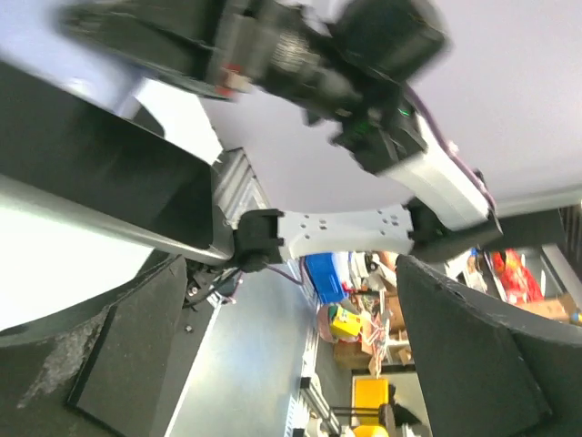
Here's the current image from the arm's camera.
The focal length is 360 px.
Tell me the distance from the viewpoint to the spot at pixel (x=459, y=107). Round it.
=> approx. 28 inches
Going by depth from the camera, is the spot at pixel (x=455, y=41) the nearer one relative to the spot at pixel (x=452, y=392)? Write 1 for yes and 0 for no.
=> 0
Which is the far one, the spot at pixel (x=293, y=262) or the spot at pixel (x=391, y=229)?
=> the spot at pixel (x=293, y=262)
